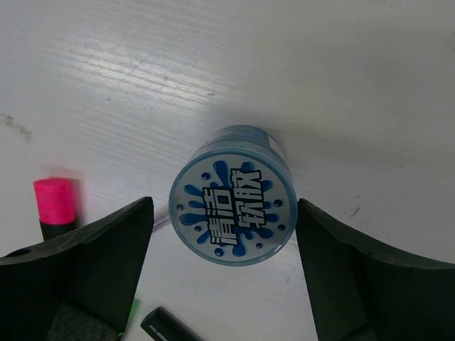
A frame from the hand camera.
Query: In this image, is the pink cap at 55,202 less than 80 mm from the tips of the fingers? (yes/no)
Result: no
